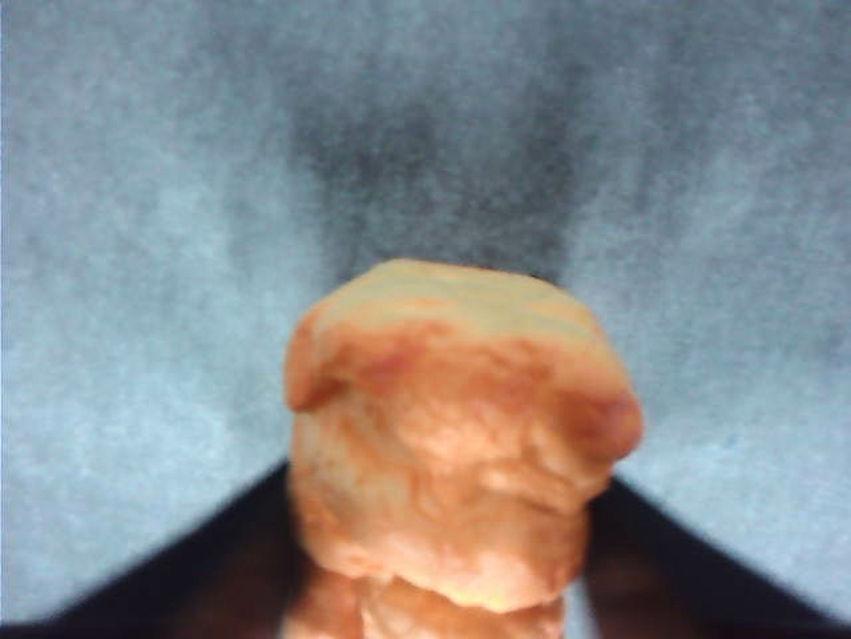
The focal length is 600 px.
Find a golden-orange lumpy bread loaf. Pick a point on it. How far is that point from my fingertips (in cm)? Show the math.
Where the fingertips would meet: at (440, 461), depth ~ 12.3 cm
Golden-orange lumpy bread loaf: at (462, 400), depth ~ 7.5 cm
Ahead = object depth - fingertip depth = 7.5 - 12.3 = -4.8 cm
Right of the fingertips ~ 0.2 cm
Down from the fingertips ~ -1.9 cm
Straight-line distance = sqrt(ahead**2 + right**2 + down**2) = sqrt((-4.8)**2 + 0.2**2 + (-1.9)**2) = 5.2 cm
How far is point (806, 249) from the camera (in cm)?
11.3
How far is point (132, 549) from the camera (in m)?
0.17
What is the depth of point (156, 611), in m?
0.07
